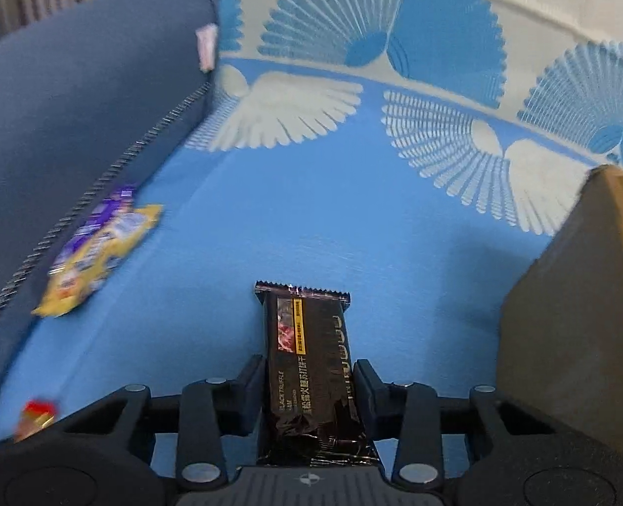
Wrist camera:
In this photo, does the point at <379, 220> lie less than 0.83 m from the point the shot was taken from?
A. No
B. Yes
B. Yes

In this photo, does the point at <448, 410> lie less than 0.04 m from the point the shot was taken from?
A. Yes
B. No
B. No

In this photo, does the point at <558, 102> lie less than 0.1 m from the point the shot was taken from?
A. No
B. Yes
A. No

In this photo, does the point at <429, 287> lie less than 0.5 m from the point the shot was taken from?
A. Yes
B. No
A. Yes

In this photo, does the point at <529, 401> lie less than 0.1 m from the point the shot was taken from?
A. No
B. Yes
A. No

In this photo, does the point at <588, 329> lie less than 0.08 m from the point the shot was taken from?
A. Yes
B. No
B. No

